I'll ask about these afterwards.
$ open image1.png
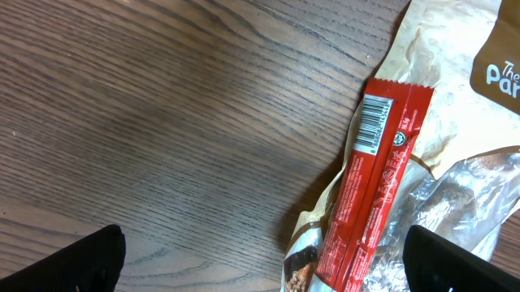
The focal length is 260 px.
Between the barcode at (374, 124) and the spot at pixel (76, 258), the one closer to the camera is the spot at pixel (76, 258).
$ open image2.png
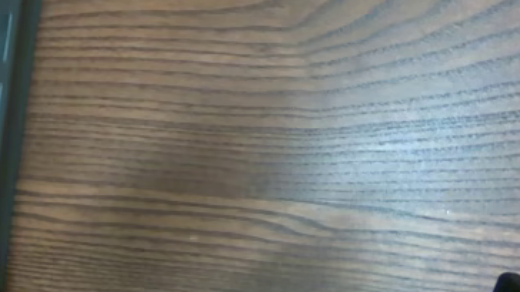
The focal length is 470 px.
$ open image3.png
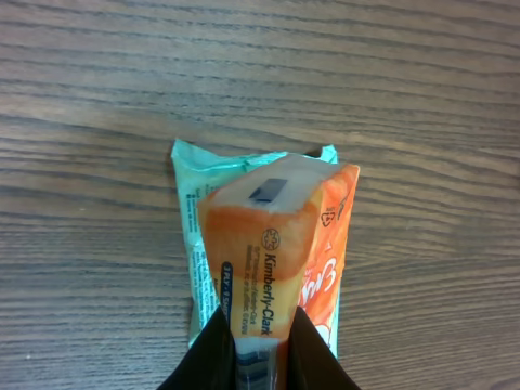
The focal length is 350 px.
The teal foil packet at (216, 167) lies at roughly six inches from the camera.
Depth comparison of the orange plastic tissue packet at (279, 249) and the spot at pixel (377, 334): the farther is the spot at pixel (377, 334).
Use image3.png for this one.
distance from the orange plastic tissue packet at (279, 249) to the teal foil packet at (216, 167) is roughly four inches
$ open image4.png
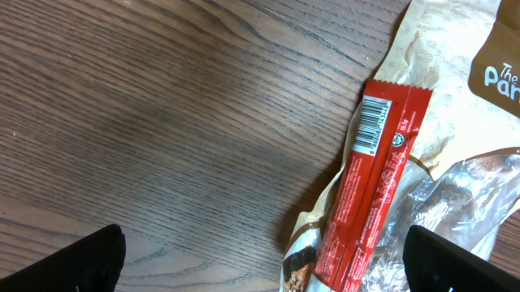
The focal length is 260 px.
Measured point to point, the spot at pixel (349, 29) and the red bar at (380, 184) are four inches apart.
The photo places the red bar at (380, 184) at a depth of six inches.
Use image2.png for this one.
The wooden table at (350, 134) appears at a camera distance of ten inches.
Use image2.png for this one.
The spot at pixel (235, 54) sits ten inches from the camera.
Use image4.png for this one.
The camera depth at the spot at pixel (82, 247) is three inches.
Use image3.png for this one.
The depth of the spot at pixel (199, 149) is six inches.
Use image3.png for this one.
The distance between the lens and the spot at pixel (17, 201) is six inches.
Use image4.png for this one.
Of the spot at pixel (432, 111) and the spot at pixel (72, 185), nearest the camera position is the spot at pixel (432, 111).
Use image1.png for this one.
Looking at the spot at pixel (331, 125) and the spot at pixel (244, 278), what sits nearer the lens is the spot at pixel (331, 125).
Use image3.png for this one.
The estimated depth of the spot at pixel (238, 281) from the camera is three inches.
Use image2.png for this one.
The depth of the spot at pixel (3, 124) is nine inches.
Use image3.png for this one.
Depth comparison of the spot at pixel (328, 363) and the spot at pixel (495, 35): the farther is the spot at pixel (495, 35).
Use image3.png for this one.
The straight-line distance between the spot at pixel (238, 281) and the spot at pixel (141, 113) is five inches.
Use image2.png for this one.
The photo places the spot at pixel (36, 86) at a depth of eleven inches.
